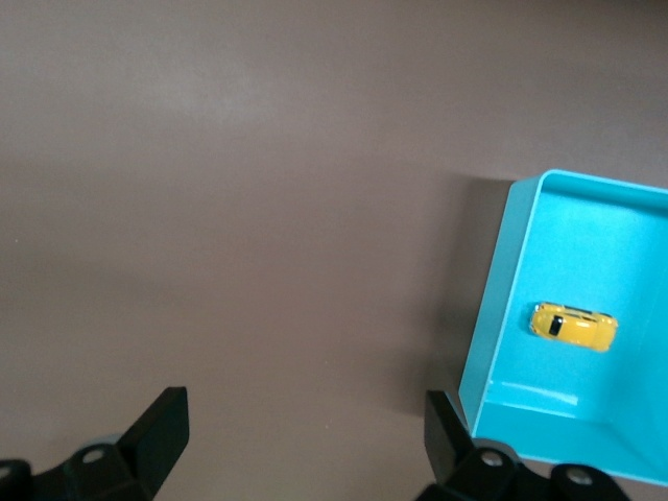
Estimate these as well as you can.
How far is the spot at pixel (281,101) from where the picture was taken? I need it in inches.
19.8 in.
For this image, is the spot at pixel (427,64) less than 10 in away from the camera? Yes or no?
No.
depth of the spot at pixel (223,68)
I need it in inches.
19.7 in.
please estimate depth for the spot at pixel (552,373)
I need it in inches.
21.3 in.
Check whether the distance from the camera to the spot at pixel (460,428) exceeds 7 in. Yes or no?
No.
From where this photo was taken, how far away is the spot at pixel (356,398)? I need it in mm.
558 mm.
